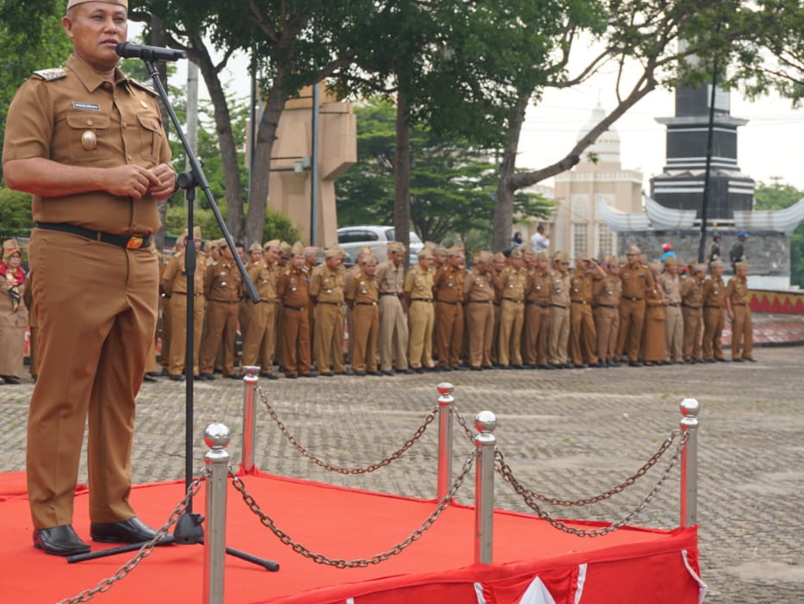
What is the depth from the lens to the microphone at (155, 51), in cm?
522.3
